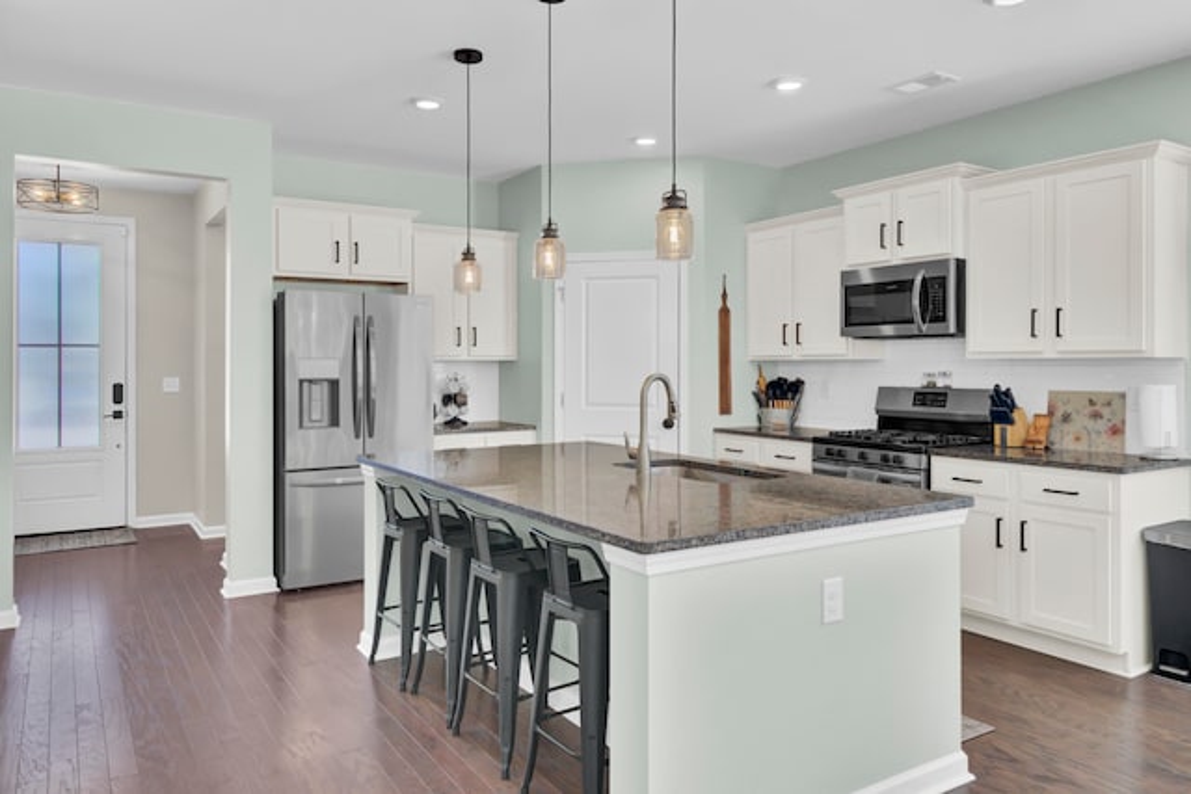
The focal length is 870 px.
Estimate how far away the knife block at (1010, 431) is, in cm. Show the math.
Edges: (1016, 407), (1016, 447)
Actual size ≈ 20.5 cm
Size in the image = 447 − 407 = 40 px
Depth = focal length × actual size / size in the image = 870 × 20.5 / 40 = 445.9 cm
